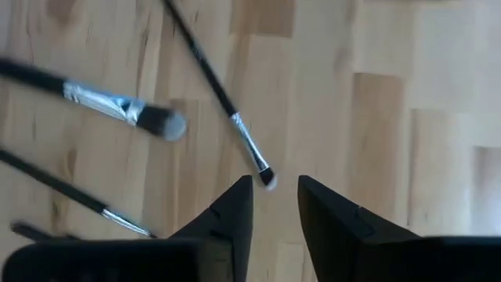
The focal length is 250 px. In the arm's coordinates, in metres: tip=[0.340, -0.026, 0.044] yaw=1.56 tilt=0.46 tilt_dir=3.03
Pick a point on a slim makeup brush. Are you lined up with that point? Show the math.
Slim makeup brush: pixel (61, 186)
Spot straight below the gripper: (267, 178)
Error right in the image ≈ -0.127 m
Error up in the image ≈ -0.006 m
Image right, in the arm's axes = (cos(yaw), sin(yaw)) = (cos(1.56), sin(1.56)) = (0.011, 1.000)
Image up, in the arm's axes = (-sin(yaw), cos(yaw)) = (-1.000, 0.011)
Move = error right × image right + error up × image up = -0.127 × (0.011, 1.000) + (-0.006) × (-1.000, 0.011) = (0.005, -0.127) m
Target = tip + move = (0.340, -0.026) + (0.005, -0.127) = (0.345, -0.153) m
Distance to move = √(0.005² + (-0.127)²) = 0.127 m
Lined up (within 0.02 m)? 0.127 ≥ 0.02, so no
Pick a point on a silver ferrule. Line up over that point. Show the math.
Silver ferrule: pixel (122, 106)
Spot straight below the gripper: (267, 178)
Error right in the image ≈ -0.089 m
Error up in the image ≈ 0.043 m
Image right, in the arm's axes = (cos(yaw), sin(yaw)) = (cos(1.56), sin(1.56)) = (0.011, 1.000)
Image up, in the arm's axes = (-sin(yaw), cos(yaw)) = (-1.000, 0.011)
Move = error right × image right + error up × image up = -0.089 × (0.011, 1.000) + 0.043 × (-1.000, 0.011) = (-0.044, -0.089) m
Target = tip + move = (0.340, -0.026) + (-0.044, -0.089) = (0.296, -0.115) m
Distance to move = √((-0.044)² + (-0.089)²) = 0.099 m
Lined up already (within 0.02 m)? 0.099 ≥ 0.02, so no
